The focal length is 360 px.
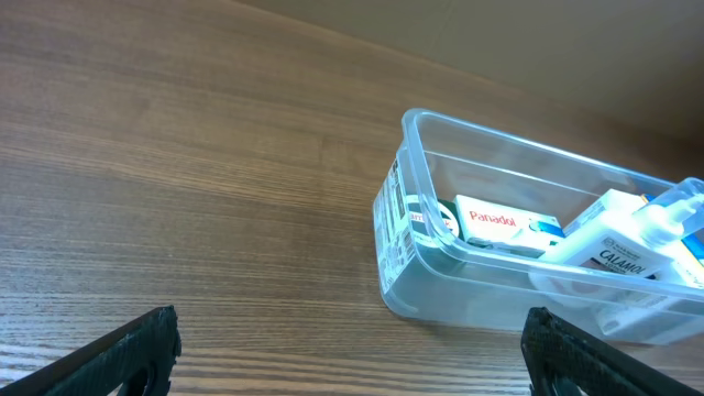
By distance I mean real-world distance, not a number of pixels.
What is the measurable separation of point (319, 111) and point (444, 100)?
220 millimetres

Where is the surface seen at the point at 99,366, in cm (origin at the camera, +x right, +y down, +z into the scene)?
(-4.8, 3.2, 6.7)

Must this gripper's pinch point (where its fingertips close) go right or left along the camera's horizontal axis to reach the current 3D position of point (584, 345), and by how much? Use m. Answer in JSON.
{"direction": "right", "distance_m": 0.048}

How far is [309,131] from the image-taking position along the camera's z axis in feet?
1.219

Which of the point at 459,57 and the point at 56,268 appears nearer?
the point at 56,268

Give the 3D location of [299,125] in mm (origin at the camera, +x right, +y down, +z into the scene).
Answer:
(-57, -76, 373)

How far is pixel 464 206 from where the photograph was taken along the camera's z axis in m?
0.322

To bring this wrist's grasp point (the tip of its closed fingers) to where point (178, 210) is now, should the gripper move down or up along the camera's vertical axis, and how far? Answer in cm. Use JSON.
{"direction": "up", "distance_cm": 2.5}

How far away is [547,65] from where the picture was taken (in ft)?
2.099

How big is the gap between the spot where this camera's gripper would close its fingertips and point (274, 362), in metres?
0.141

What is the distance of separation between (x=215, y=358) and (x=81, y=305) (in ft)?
0.261

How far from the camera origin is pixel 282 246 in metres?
0.267

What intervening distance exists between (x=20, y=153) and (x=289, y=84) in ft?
0.839

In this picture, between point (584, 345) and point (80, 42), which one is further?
point (80, 42)

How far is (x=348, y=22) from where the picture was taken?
559 millimetres

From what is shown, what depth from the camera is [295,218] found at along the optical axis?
0.289 meters

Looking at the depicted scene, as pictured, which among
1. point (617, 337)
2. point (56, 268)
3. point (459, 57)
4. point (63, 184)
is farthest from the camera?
point (459, 57)

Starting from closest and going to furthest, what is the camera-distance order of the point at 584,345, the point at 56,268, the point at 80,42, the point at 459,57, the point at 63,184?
the point at 584,345
the point at 56,268
the point at 63,184
the point at 80,42
the point at 459,57

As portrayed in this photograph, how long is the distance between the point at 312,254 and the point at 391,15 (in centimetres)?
44.3

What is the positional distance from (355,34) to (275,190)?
0.380m

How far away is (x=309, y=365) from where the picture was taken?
8.55 inches

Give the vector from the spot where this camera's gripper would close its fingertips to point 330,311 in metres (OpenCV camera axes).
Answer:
(-0.015, 0.044, 0.150)

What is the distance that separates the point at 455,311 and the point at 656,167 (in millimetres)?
622

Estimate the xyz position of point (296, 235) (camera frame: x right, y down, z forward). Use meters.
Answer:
(-0.045, 0.029, 0.278)

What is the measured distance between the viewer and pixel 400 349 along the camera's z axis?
244 millimetres

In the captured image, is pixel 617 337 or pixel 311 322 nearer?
pixel 311 322

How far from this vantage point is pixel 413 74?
1.808 ft
